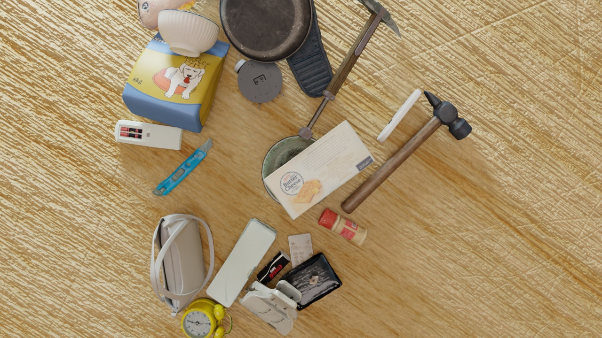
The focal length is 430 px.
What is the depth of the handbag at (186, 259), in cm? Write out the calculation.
Edge pixels: (181, 213), (175, 316)
Real size ≈ 20.6 cm
Size in the image = sqrt((181 - 175)^2 + (316 - 213)^2) = 103 px
Distance from the camera = focal length * real size / size in the image = 430 * 20.6 / 103 = 86.0 cm
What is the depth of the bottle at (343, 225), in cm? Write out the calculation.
Edge pixels: (320, 215), (365, 238)
Real size ≈ 11.1 cm
Size in the image = sqrt((365 - 320)^2 + (238 - 215)^2) = 51 px
Distance from the camera = focal length * real size / size in the image = 430 * 11.1 / 51 = 93.6 cm
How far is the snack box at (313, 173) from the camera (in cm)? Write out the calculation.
Edge pixels: (277, 200), (361, 139)
Real size ≈ 21.2 cm
Size in the image = sqrt((361 - 277)^2 + (200 - 139)^2) = 104 px
Distance from the camera = focal length * real size / size in the image = 430 * 21.2 / 104 = 87.7 cm
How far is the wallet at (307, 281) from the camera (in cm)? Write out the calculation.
Edge pixels: (297, 308), (341, 281)
Real size ≈ 11.4 cm
Size in the image = sqrt((341 - 297)^2 + (308 - 281)^2) = 52 px
Distance from the camera = focal length * real size / size in the image = 430 * 11.4 / 52 = 94.3 cm
